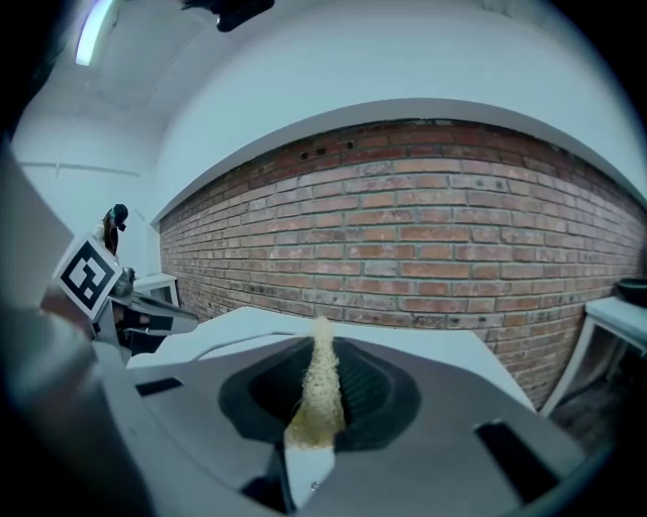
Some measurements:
From where the picture was taken, pixel column 388, row 254 is about 47.9 centimetres away.
The estimated depth of pixel column 351, row 141 from the camera is 48.6 centimetres.
Pixel column 316, row 292 is at a depth of 58.3 centimetres.
The straight-line distance between pixel column 316, row 292 and pixel column 388, row 254 is 29.8 centimetres.
Pixel column 409, row 323 sits 46.5 centimetres from the camera.
The photo places pixel column 315, row 240 at a depth of 57.0 centimetres.
Looking through the camera, pixel column 450, row 250 is about 40.5 centimetres away.
